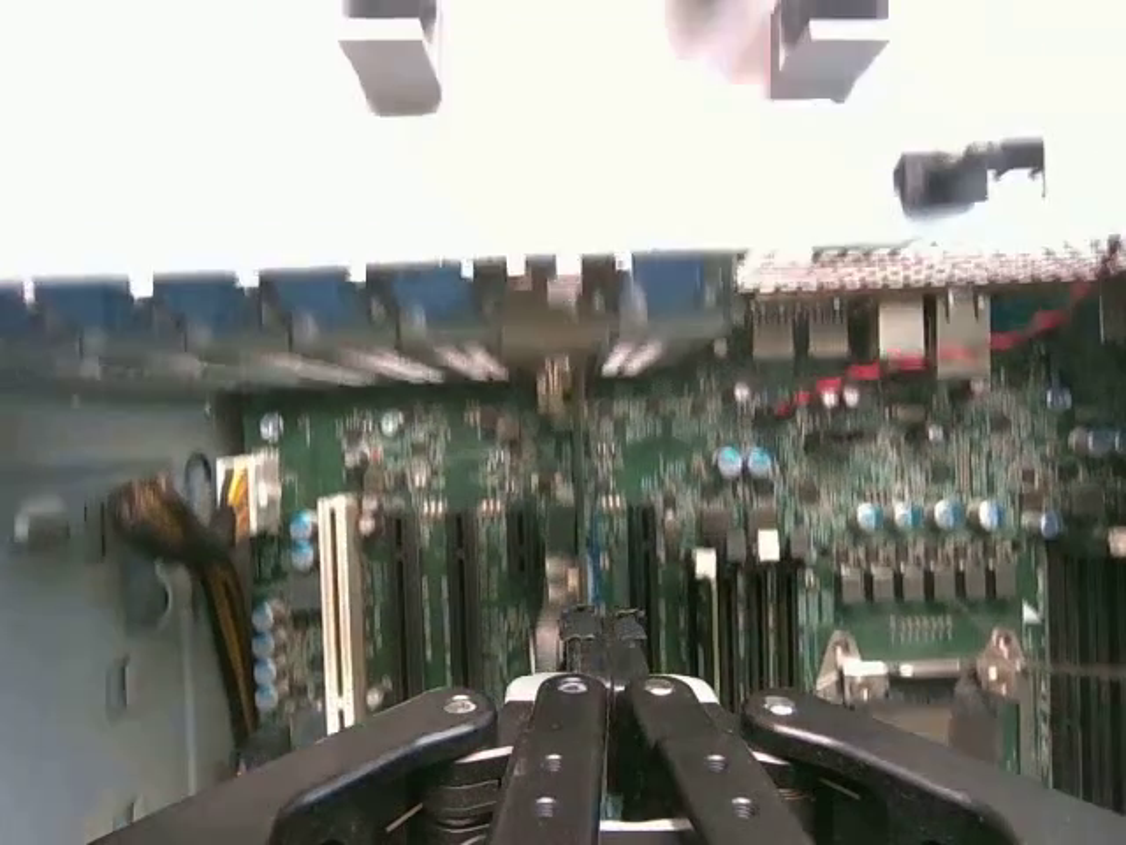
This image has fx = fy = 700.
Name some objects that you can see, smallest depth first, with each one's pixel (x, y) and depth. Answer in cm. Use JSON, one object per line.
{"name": "black plastic part", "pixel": [727, 796], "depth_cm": 7.8}
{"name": "black plastic part", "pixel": [553, 786], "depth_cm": 8.0}
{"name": "black plastic part", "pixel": [931, 791], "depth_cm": 8.3}
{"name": "black plastic part", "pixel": [349, 786], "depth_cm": 8.5}
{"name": "black plastic part", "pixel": [600, 279], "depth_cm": 12.8}
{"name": "green circuit board", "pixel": [898, 518], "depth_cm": 23.0}
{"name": "black plastic part", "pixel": [787, 576], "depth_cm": 23.0}
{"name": "black plastic part", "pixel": [727, 590], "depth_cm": 23.1}
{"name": "black plastic part", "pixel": [644, 562], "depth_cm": 23.2}
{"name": "black plastic part", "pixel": [757, 602], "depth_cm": 23.3}
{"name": "black plastic part", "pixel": [405, 569], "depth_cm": 23.5}
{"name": "black plastic part", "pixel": [525, 537], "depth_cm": 23.5}
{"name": "black plastic part", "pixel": [465, 646], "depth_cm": 23.7}
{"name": "black plastic part", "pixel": [562, 525], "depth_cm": 23.7}

